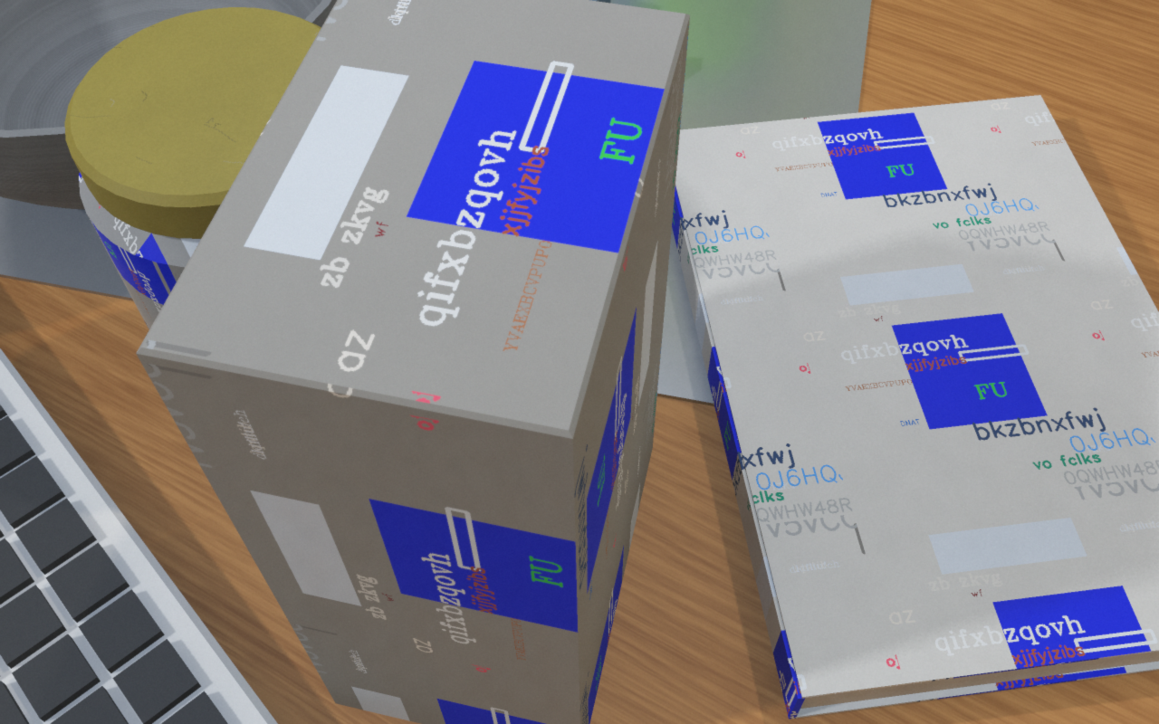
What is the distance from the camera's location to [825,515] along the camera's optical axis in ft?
1.036

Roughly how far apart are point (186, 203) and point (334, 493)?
0.100 meters

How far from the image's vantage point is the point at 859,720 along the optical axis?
30.1 cm

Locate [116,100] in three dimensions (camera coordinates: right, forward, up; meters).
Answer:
(-0.115, 0.278, 0.065)

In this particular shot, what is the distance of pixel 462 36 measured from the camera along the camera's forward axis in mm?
212

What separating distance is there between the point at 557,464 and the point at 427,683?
12.5cm

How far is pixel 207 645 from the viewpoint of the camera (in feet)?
0.980

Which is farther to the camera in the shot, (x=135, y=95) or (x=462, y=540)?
(x=135, y=95)

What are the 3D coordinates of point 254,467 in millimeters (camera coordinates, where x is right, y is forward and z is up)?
(-56, 194, -18)

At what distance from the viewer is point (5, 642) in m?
0.297

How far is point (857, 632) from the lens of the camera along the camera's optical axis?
0.296 meters

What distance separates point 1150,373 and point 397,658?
0.794ft

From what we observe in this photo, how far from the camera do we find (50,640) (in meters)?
0.299

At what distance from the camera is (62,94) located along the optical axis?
43.9 cm

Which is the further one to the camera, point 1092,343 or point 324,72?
point 1092,343

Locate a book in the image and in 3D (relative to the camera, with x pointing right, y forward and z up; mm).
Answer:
(927,399), at (105, 338, -11)

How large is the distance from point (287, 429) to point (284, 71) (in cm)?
13.7

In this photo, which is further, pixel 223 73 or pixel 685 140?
pixel 685 140
